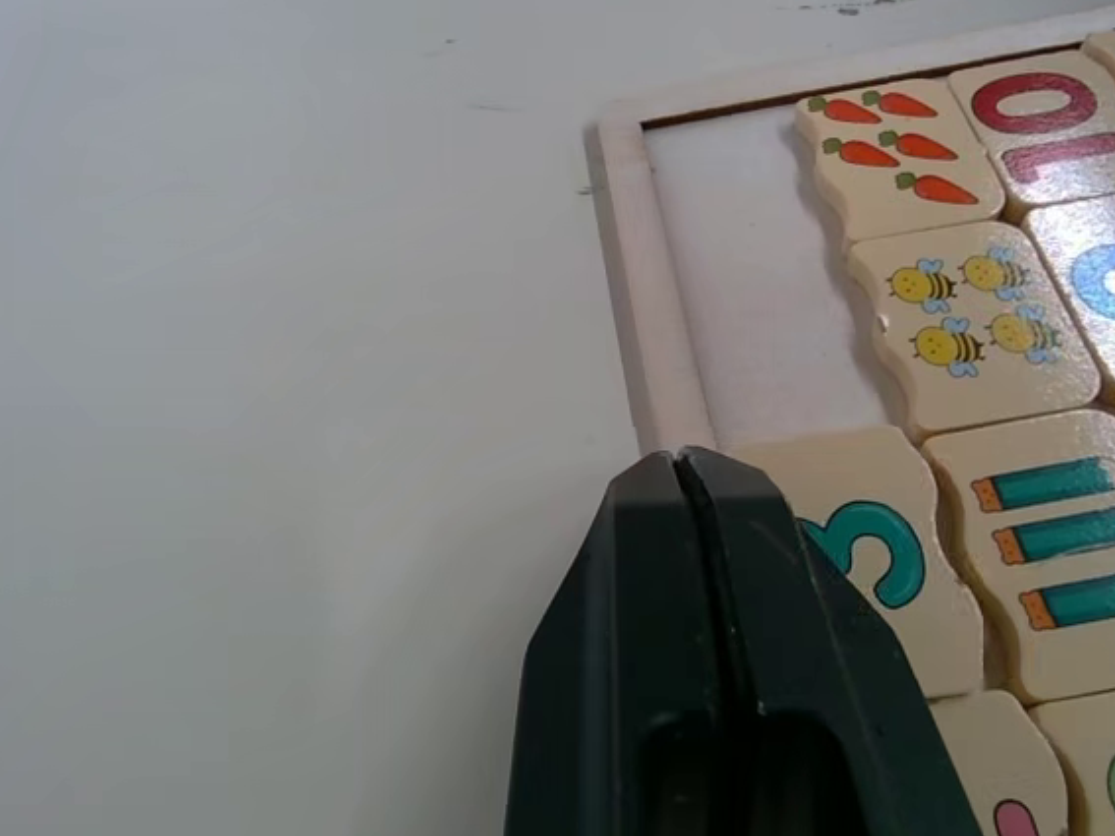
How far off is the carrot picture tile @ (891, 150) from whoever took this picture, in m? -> 0.138 metres
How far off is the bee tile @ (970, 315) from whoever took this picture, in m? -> 0.118 metres
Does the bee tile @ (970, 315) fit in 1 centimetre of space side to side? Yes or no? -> no
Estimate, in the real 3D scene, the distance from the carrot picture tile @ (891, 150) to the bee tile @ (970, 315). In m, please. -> 0.038 metres
